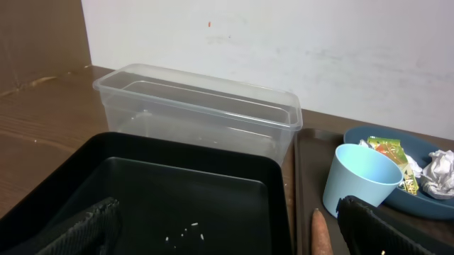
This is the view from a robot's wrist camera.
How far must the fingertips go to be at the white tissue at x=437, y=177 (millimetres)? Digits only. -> 419
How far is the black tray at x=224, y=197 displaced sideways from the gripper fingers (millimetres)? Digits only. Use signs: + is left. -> +5
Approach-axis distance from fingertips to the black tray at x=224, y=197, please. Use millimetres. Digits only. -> 169
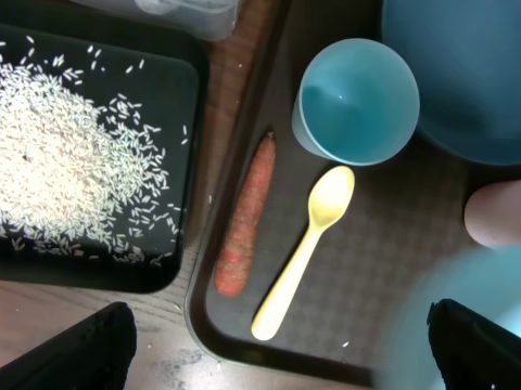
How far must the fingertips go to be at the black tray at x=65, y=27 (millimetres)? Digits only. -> 276
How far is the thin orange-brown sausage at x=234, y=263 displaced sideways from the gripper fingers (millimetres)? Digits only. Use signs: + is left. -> +33
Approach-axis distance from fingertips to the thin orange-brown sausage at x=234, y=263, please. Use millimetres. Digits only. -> 147
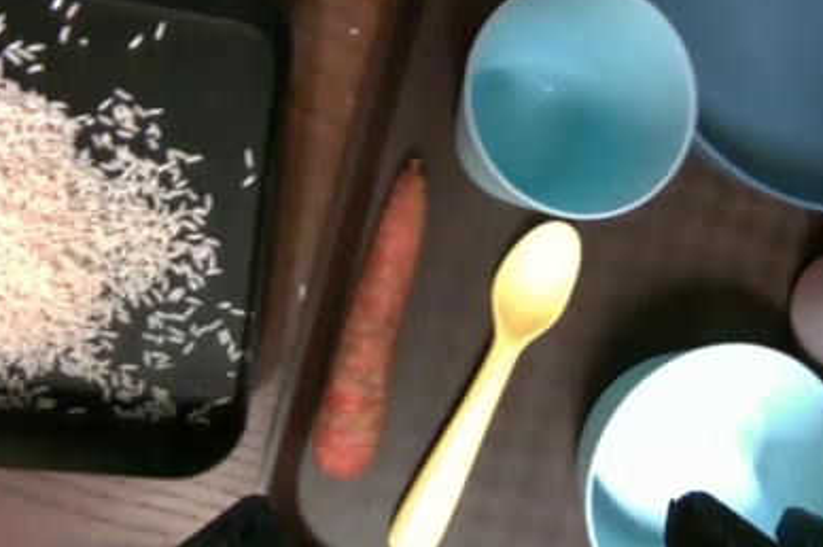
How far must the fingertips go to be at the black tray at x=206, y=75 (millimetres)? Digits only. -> 241
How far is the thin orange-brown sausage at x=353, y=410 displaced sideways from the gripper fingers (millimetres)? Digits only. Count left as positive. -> +45
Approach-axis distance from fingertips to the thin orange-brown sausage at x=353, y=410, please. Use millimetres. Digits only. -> 151
